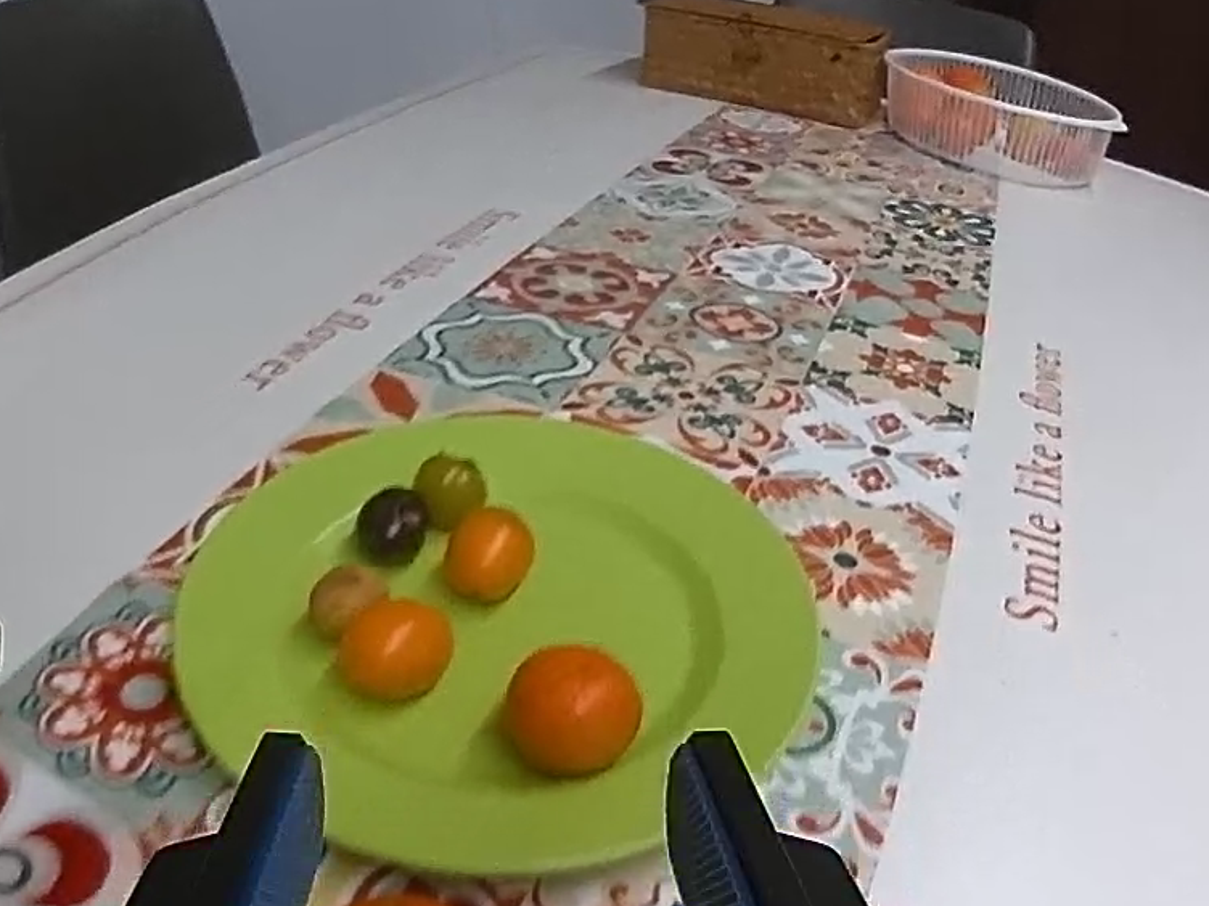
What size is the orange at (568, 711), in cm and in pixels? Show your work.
Real size ~ 4.1 cm
Edge pixels: (502, 711), (642, 711)
Size in the image = 642 - 502 = 140 px
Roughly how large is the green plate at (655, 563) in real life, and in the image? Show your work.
Real size ~ 21.5 cm
Edge pixels: (176, 644), (817, 644)
Size in the image = 817 - 176 = 641 px
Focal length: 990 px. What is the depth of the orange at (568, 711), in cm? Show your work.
Distance from the camera = focal length * real size / size in the image = 990 * 4.1 / 140 = 29.0 cm
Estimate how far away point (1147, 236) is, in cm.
74.2
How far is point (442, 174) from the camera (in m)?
0.759
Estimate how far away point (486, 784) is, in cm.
29.2
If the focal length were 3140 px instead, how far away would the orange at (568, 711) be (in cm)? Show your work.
Distance from the camera = focal length * real size / size in the image = 3140 * 4.1 / 140 = 92.0 cm
